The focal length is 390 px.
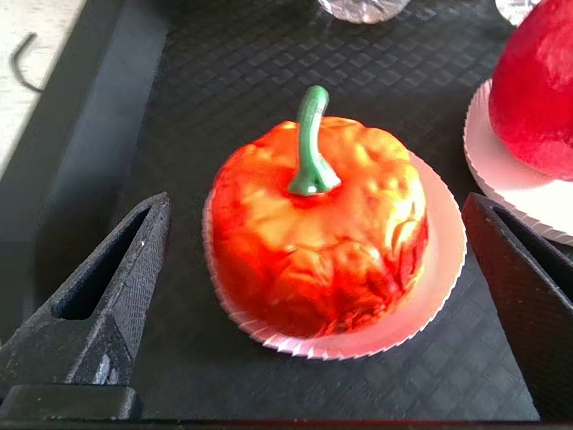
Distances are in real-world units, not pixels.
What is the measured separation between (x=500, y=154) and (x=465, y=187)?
0.84 inches

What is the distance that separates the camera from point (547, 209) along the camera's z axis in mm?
164

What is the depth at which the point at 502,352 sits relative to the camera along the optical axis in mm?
144

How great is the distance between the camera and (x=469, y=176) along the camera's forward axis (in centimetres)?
18.7

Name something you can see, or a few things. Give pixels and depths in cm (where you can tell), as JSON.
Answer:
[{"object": "black tray", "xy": [239, 71], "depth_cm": 23.2}, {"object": "green stem", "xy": [312, 167]}]

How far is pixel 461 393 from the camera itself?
0.446 ft

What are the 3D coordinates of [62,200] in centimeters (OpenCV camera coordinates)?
(-10.0, -0.6, 17.1)

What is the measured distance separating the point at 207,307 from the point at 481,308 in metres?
0.111

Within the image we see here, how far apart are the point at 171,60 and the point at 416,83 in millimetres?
151

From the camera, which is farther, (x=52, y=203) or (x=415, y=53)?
(x=415, y=53)

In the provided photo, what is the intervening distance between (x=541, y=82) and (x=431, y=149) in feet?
0.192

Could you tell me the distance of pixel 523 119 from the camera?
0.156 m

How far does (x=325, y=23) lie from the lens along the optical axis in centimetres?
24.6

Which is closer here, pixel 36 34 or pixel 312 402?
pixel 312 402

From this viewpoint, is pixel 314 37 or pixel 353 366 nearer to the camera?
pixel 353 366

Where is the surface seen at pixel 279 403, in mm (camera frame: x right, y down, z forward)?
(-3, 69, 140)

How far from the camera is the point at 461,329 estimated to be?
5.77 inches

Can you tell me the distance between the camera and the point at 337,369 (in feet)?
0.471
